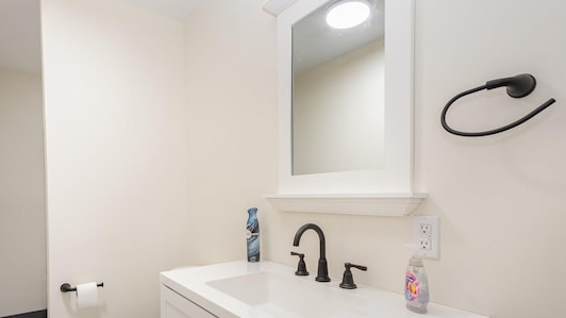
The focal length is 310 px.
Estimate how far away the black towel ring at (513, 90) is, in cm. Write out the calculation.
Edges: (440, 123), (536, 83)
Actual span ≈ 25.1 cm
Span in the image = √((536 − 440)² + (123 − 83)²) = 104 px
Depth = focal length × actual span ÷ span in the image = 310 × 25.1 ÷ 104 = 74.8 cm
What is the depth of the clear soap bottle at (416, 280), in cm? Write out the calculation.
Edges: (417, 254), (416, 312)
Actual span ≈ 16.1 cm
Span in the image = √((417 − 416)² + (312 − 254)²) = 58 px
Depth = focal length × actual span ÷ span in the image = 310 × 16.1 ÷ 58 = 86.1 cm
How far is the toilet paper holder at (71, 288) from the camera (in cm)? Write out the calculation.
Edges: (59, 287), (103, 287)
Actual span ≈ 25.1 cm
Span in the image = 103 − 59 = 44 px
Depth = focal length × actual span ÷ span in the image = 310 × 25.1 ÷ 44 = 176.8 cm
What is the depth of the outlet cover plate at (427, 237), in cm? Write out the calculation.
Edges: (426, 215), (425, 258)
Actual span ≈ 12.7 cm
Span in the image = √((426 − 425)² + (258 − 215)²) = 43 px
Depth = focal length × actual span ÷ span in the image = 310 × 12.7 ÷ 43 = 91.6 cm
